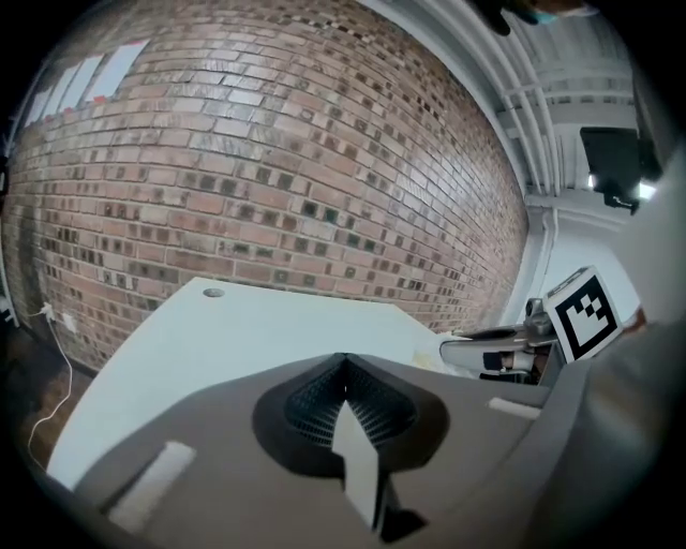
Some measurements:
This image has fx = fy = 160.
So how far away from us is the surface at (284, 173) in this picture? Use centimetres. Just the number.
43.8
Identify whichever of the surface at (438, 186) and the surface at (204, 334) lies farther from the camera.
surface at (438, 186)
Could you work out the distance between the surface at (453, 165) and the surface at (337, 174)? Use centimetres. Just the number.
72.0
